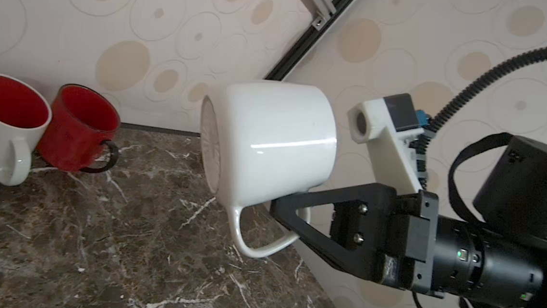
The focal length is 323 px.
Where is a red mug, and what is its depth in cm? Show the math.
Pixel: (78, 134)
Opposite edges: (66, 170), (95, 91)
Size in pixels = sqrt((95 - 66)^2 + (170 - 91)^2) = 84 px
Actual size ≈ 11.5 cm
Depth = focal length * actual size / size in pixels = 323 * 11.5 / 84 = 44.2 cm
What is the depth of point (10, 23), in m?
0.417
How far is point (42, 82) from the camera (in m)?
0.506
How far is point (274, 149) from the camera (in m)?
0.223
